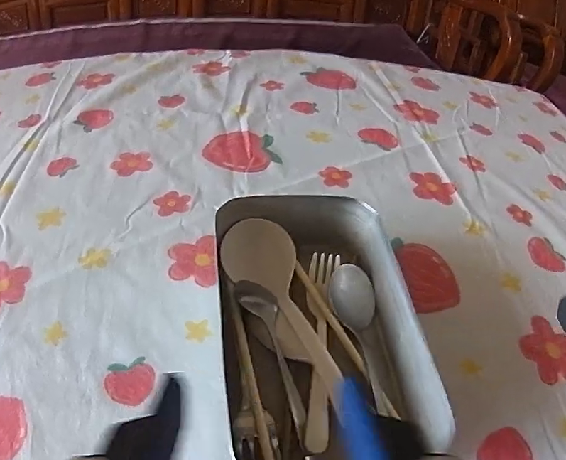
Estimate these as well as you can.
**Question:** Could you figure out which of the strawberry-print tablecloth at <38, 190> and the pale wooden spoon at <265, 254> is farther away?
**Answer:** The strawberry-print tablecloth.

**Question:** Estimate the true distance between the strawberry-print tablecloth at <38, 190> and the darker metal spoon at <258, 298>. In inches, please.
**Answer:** ~10.1 inches.

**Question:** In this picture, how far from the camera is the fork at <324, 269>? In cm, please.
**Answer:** ~32.5 centimetres.

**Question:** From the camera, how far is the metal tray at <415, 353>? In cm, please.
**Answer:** ~25.6 centimetres.

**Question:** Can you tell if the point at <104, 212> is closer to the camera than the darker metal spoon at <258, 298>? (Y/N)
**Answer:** N.

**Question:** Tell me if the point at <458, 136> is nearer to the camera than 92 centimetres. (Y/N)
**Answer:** Y.

